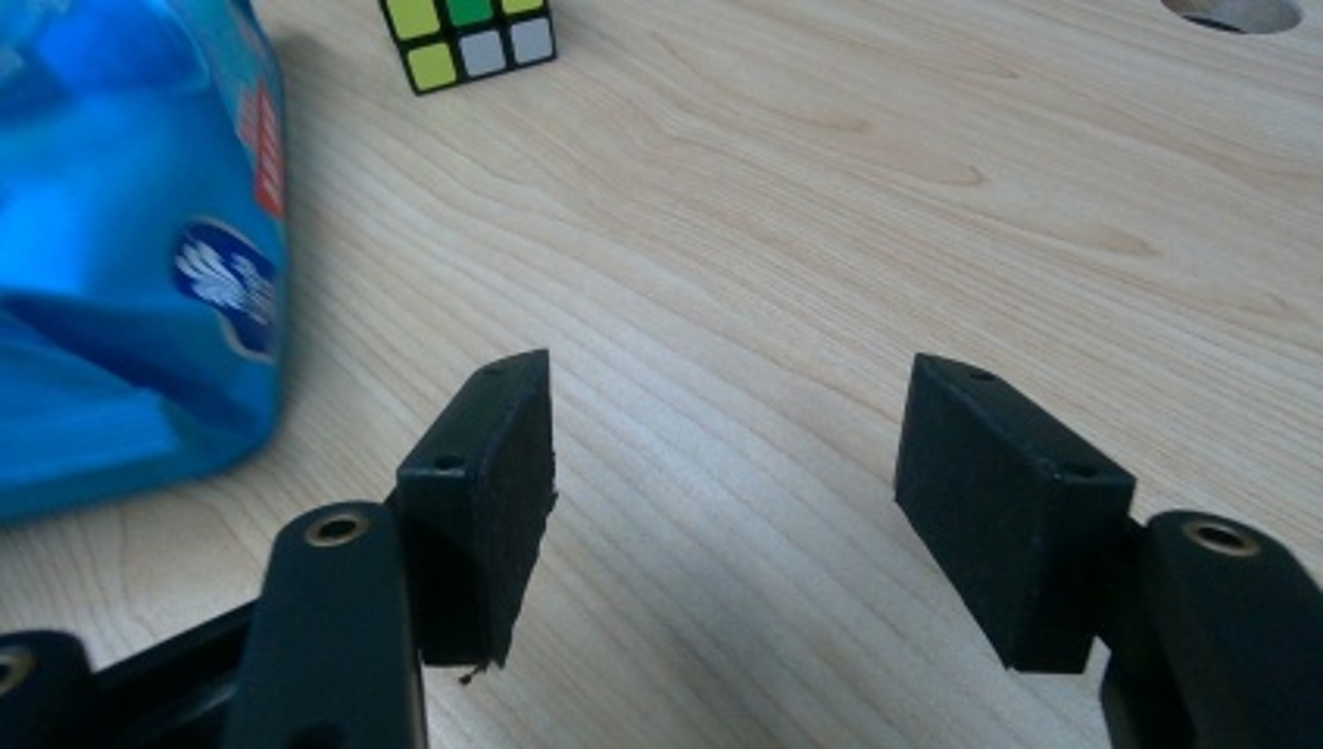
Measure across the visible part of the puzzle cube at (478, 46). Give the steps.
Real size ≈ 5.5 cm
Opposite edges: (397, 46), (553, 46)
Size in the image = 553 - 397 = 156 px
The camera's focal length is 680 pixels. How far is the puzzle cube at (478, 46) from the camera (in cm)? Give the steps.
Depth = focal length * real size / size in the image = 680 * 5.5 / 156 = 24.0 cm
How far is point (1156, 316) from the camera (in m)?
0.174
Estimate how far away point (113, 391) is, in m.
0.130
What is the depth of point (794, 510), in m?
0.145
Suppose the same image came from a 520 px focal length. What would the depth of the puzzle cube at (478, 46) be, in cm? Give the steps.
Depth = focal length * real size / size in the image = 520 * 5.5 / 156 = 18.3 cm
